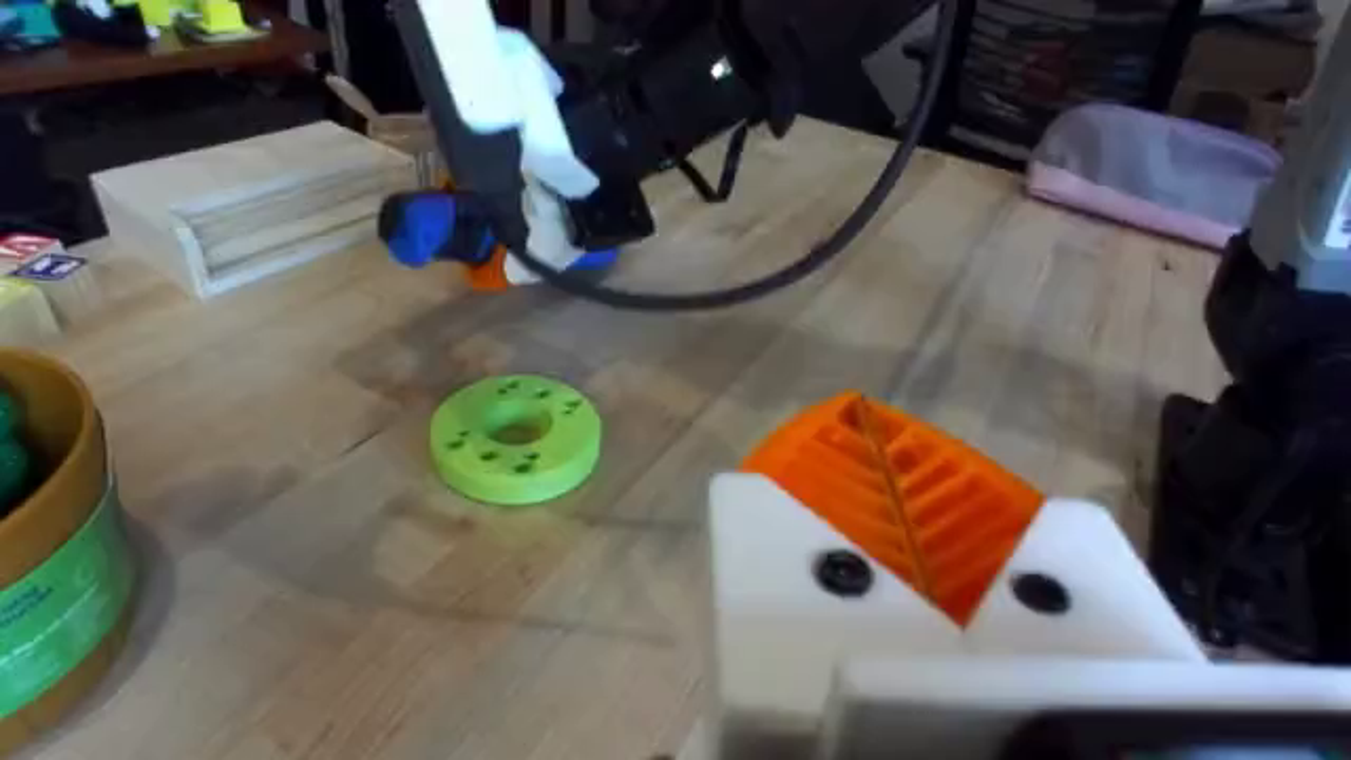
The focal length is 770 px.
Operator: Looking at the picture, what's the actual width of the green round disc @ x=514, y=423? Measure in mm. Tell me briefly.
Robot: 86 mm or so.
